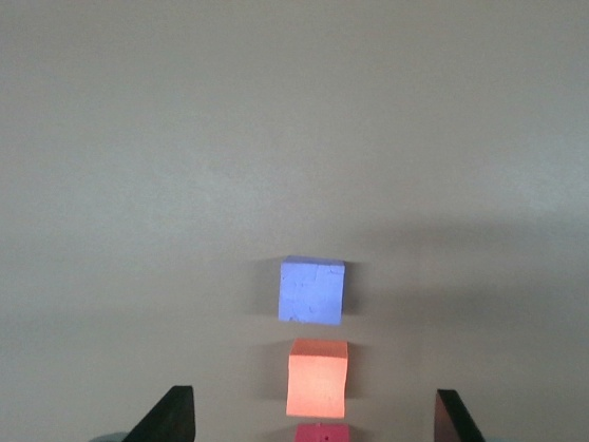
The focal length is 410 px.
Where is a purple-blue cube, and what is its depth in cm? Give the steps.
Location: (310, 285)
Edges: (279, 288), (342, 292)
Size in pixels = sqrt((342 - 279)^2 + (292 - 288)^2) = 63 px
Real size: about 6.2 cm
Distance from the camera = focal length * real size / size in pixels = 410 * 6.2 / 63 = 40.3 cm
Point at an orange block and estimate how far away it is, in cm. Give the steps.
Location: (318, 361)
Edges: (315, 416), (319, 340)
Size in pixels = sqrt((319 - 315)^2 + (416 - 340)^2) = 76 px
Real size: about 7.9 cm
Distance from the camera = focal length * real size / size in pixels = 410 * 7.9 / 76 = 42.6 cm
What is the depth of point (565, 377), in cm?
47.1
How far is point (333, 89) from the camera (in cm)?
43.7
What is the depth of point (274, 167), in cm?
44.5
